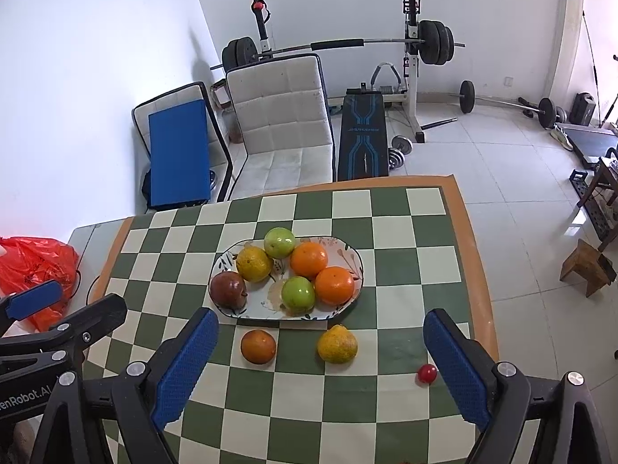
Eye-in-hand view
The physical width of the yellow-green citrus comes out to 58 mm.
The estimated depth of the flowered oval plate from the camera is 476 mm.
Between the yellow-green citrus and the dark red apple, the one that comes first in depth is the yellow-green citrus.
